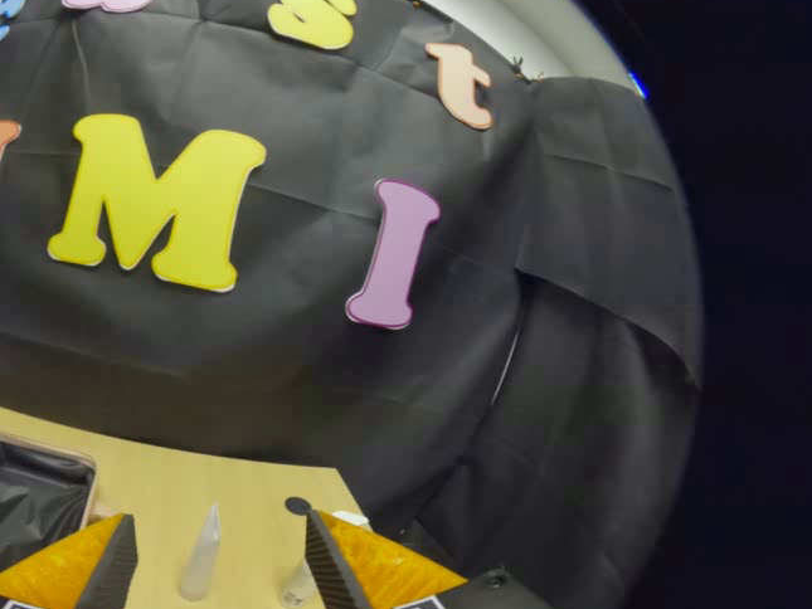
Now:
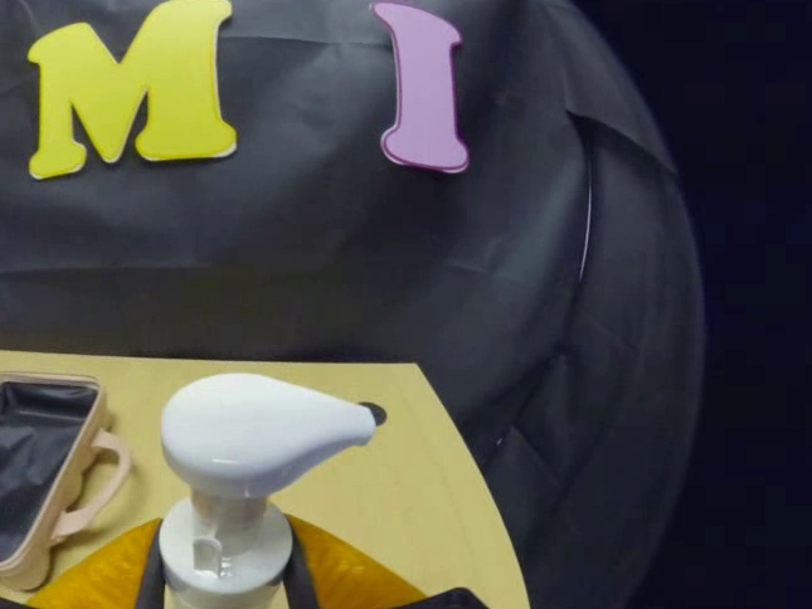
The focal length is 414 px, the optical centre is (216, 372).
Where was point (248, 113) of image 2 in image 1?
[251, 259]
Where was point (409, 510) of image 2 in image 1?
hidden
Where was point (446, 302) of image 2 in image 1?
[369, 425]
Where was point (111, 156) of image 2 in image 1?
[127, 264]
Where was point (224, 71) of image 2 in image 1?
[242, 216]
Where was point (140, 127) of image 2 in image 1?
[159, 247]
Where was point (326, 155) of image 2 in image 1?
[301, 308]
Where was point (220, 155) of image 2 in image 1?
[220, 290]
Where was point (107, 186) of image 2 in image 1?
[117, 289]
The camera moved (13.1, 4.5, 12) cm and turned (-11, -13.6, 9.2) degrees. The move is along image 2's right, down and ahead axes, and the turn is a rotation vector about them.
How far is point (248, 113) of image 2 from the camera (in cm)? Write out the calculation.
In image 1: (251, 259)
Lens distortion: too large to triangulate
Depth: about 52.1 cm
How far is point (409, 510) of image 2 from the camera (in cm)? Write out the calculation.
In image 1: hidden, so can't triangulate
Depth: about 43.2 cm
